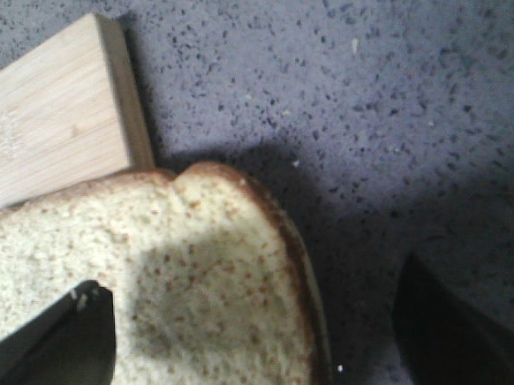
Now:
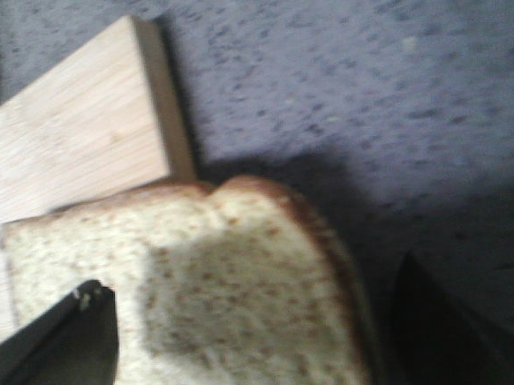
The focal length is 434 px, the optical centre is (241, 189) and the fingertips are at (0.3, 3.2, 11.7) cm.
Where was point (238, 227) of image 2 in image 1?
[199, 209]
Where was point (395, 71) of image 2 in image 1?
[342, 68]
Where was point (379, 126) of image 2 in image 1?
[327, 118]
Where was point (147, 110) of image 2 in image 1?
[109, 104]
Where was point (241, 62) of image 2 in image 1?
[203, 60]
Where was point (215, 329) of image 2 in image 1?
[173, 309]
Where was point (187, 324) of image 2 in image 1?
[147, 306]
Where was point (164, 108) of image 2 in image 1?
[126, 102]
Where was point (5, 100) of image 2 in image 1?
out of view
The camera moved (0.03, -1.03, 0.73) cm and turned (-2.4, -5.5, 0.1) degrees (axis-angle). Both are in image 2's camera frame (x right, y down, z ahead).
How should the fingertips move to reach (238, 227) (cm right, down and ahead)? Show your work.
In image 1: (199, 209)
Lens distortion: small
Corrected for the turn = (199, 209) rotated by (2.4, 5.5, -0.1) degrees = (241, 191)
Parallax in y = 191 - 227 = -36 px
Pixels from centre = 191 - 189 = 2 px
Depth = (focal length * move down - pixels from centre * move ahead) / parallax = (434 * (-1.03) - 2 * 0.73) / (-36) = (-447.02 - 1.46) / (-36) = -448.48 / (-36) = 12.5 cm
Right of the camera = (x - centre x) * depth / focal length = (238 - 241) * 12.5 / 434 = -0.1 cm
Down from the camera = (y - centre y) * depth / focal length = (227 - 189) * 12.5 / 434 = 1.1 cm
From the fingertips = (right, down, depth) - fingertips = (-0.1, 1.1, 12.5) - (0.3, 3.2, 11.7) = (-0.4, -2.1, 0.8) cm
Would closing now pinch that exact spot? maybe
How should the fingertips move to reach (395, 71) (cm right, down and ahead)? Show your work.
In image 1: (342, 68)
Lens distortion: small
Corrected for the turn = (342, 68) rotated by (2.4, 5.5, -0.1) degrees = (388, 44)
Parallax in y = 44 - 71 = -27 px
Pixels from centre = 44 - 189 = -145 px
Depth = (focal length * move down - pixels from centre * move ahead) / parallax = (434 * (-1.03) - (-145) * 0.73) / (-27) = (-447.02 - (-105.85)) / (-27) = -341.17 / (-27) = 12.6 cm
Right of the camera = (x - centre x) * depth / focal length = (395 - 241) * 12.6 / 434 = 4.5 cm
Down from the camera = (y - centre y) * depth / focal length = (71 - 189) * 12.6 / 434 = -3.4 cm
From the fingertips = (right, down, depth) - fingertips = (4.5, -3.4, 12.6) - (0.3, 3.2, 11.7) = (4.2, -6.6, 0.9) cm
Would closing now pinch that exact spot? no
